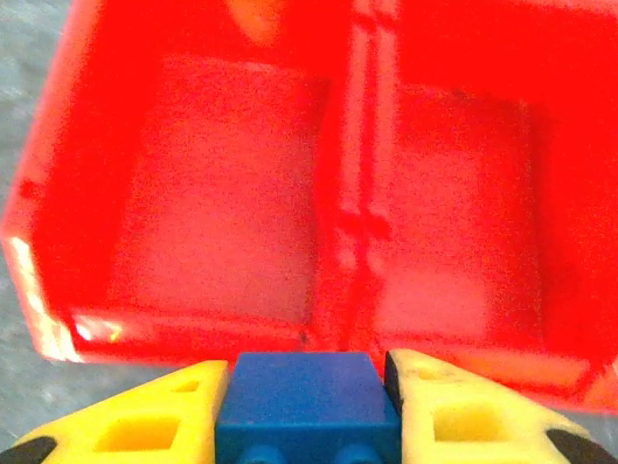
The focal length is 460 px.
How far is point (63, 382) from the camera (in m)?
0.210
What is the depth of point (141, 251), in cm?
22.9
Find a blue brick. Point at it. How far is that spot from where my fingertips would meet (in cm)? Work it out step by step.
Where the fingertips would meet: at (313, 380), depth ≈ 9.4 cm
Blue brick: at (307, 402), depth ≈ 7.3 cm
Ahead = object depth - fingertip depth = 7.3 - 9.4 = -2.1 cm
Right of the fingertips ≈ -0.1 cm
Down from the fingertips ≈ -0.4 cm
Distance = sqrt(ahead^2 + right^2 + down^2) = sqrt((-2.1)^2 + (-0.1)^2 + (-0.4)^2) = 2.1 cm
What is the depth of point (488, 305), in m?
0.236
